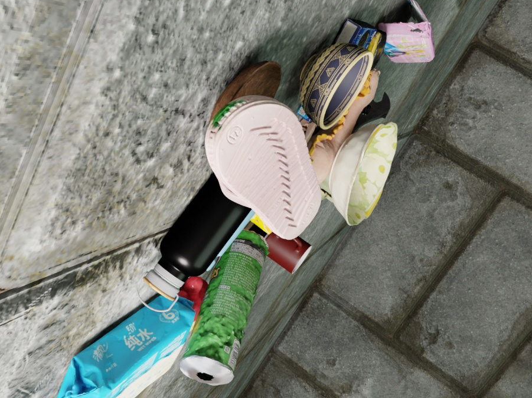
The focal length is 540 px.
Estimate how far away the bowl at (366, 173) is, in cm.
92.8
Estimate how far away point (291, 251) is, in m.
1.097
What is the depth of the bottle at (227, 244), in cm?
72.6
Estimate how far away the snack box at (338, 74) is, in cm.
77.5
